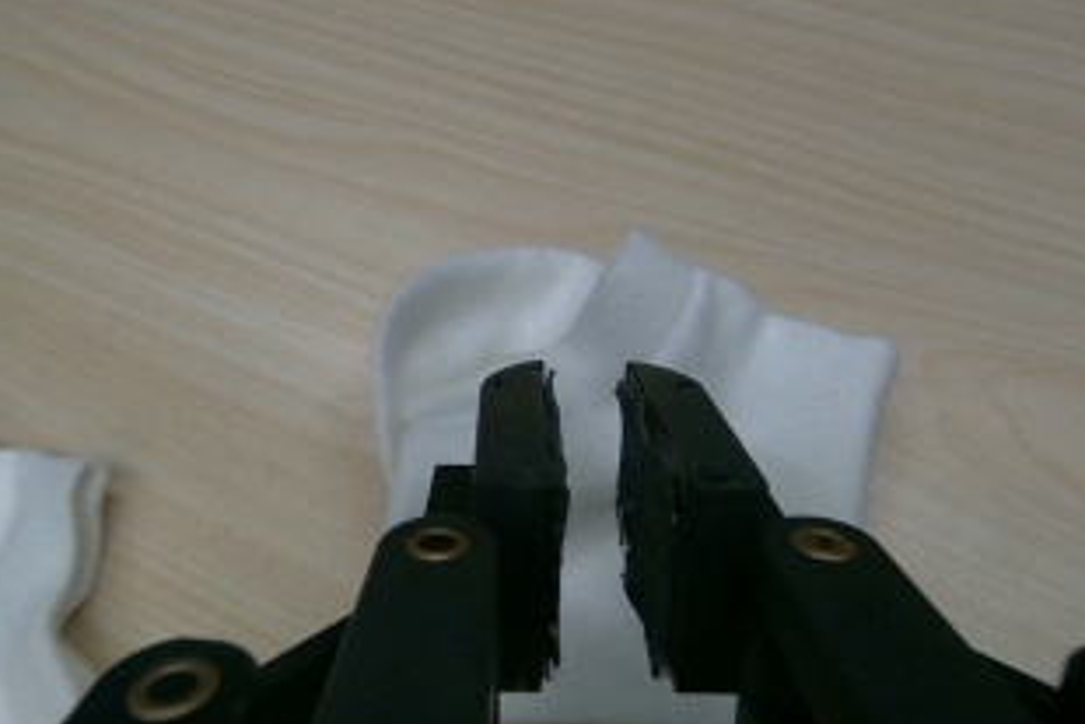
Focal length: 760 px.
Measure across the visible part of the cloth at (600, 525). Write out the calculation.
True span ≈ 8.4 cm
Edges: (560, 721), (658, 245)
Span in the image = √((658 − 560)² + (721 − 245)²) = 486 px
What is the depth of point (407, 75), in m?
0.211
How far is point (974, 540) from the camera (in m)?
0.143
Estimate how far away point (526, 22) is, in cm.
22.0
